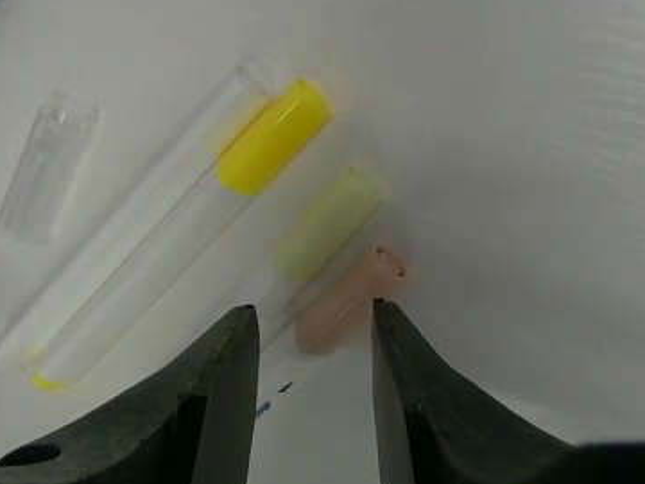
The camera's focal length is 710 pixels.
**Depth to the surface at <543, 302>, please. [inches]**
Approx. 6.3in

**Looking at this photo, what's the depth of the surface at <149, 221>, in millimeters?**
Approx. 194mm

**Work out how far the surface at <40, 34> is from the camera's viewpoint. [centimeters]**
Approx. 19.6cm

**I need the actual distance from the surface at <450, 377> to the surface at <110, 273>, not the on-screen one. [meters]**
Approx. 0.128m

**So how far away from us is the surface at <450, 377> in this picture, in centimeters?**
Approx. 10.2cm

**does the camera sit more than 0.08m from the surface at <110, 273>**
Yes

